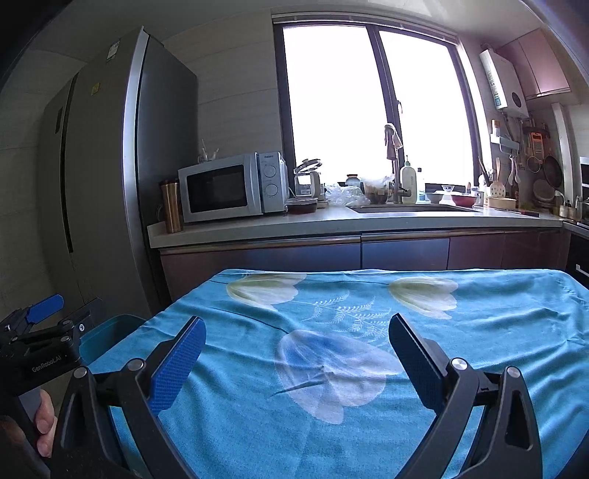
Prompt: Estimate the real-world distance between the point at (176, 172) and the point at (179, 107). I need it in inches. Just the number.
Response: 14.6

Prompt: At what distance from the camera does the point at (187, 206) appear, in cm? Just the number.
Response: 87.5

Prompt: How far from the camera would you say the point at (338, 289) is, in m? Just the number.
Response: 0.398

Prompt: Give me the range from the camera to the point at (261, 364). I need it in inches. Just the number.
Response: 9.2

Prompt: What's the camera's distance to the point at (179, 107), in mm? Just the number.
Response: 855

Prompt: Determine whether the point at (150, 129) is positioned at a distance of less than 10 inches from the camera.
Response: No

